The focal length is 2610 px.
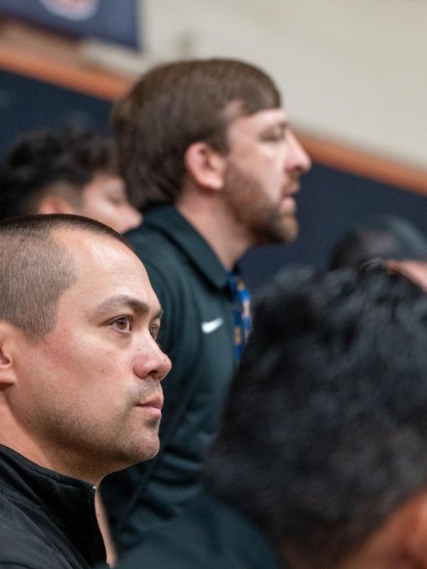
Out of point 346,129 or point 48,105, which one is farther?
point 346,129

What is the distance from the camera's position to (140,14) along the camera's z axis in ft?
31.6

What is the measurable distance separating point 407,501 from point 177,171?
3.02m

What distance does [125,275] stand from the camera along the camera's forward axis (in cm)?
341

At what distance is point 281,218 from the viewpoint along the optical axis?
185 inches

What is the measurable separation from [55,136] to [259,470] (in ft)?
12.4

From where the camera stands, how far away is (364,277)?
1900mm

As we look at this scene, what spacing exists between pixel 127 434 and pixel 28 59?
18.7 ft

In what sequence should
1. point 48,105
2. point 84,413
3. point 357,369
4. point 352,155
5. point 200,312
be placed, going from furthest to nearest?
1. point 352,155
2. point 48,105
3. point 200,312
4. point 84,413
5. point 357,369

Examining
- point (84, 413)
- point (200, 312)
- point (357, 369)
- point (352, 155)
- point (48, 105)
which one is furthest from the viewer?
point (352, 155)

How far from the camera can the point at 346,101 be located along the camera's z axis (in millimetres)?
11064

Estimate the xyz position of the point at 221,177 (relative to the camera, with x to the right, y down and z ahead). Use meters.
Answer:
(0.01, -0.19, 4.68)

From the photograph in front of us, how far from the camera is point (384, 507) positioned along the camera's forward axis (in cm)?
171

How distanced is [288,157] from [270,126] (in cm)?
9

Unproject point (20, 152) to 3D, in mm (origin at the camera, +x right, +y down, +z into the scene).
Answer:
(-403, -277, 5466)

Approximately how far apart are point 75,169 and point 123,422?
220 centimetres

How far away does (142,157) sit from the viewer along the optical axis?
4.77 meters

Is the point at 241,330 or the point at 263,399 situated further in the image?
the point at 241,330

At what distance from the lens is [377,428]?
173cm

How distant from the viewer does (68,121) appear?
8889 millimetres

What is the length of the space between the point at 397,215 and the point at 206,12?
1311 millimetres

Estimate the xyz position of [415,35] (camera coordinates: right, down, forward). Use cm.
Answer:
(90, -111, 1171)

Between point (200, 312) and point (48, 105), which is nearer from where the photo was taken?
point (200, 312)
